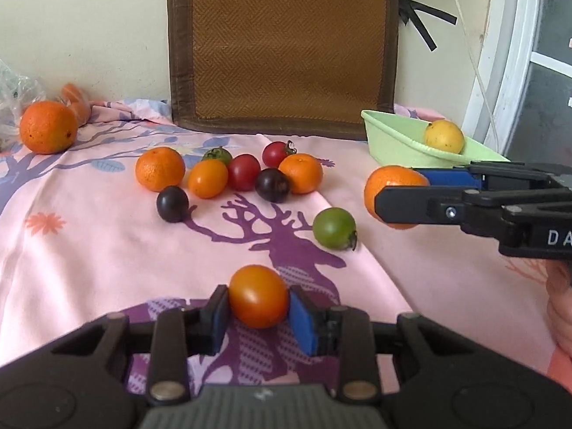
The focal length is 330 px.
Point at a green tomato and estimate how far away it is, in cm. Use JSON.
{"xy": [333, 225], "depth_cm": 21.0}
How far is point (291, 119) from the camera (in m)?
0.477
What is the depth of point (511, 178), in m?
0.157
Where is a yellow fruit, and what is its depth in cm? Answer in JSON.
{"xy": [443, 135], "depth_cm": 38.7}
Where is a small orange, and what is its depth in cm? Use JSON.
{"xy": [159, 168], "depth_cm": 24.7}
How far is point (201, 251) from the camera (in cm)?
20.4
